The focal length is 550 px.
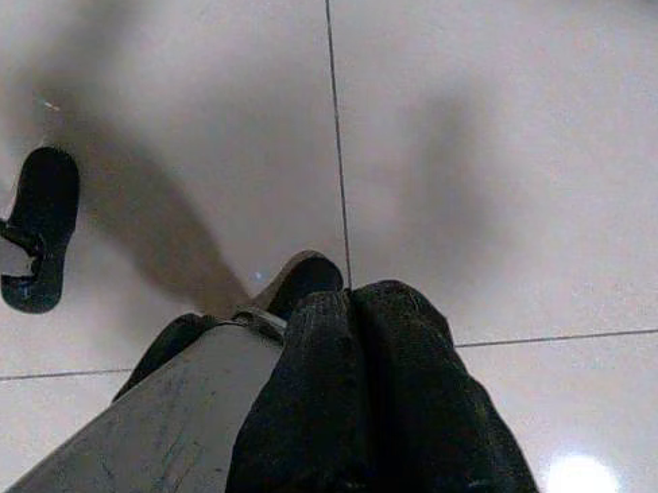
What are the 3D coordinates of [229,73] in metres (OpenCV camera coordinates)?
(-0.111, -0.193, 0.607)

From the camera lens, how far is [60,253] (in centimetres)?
59.2

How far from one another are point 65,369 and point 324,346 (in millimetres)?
647

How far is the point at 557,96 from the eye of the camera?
1.977 feet

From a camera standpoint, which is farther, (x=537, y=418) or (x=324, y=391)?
(x=537, y=418)

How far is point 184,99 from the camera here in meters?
0.607

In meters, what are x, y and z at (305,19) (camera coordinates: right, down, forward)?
(-0.027, -0.251, 0.605)

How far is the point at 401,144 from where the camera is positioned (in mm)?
604

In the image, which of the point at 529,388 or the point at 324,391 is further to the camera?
the point at 529,388

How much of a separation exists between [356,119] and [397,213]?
0.371 feet

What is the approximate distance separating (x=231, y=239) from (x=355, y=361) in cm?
55.2

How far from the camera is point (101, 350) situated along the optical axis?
623 millimetres

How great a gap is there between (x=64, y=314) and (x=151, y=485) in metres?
0.580

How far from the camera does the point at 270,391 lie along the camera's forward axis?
0.223ft

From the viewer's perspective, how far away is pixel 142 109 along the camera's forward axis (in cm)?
60.7

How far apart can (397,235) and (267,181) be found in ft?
0.510

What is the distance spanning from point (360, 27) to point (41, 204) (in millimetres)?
395

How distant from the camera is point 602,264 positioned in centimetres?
60.8

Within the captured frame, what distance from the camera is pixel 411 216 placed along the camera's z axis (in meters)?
0.605

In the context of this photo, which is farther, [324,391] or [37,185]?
[37,185]

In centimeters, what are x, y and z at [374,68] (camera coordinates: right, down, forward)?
(4.9, -19.6, 60.3)
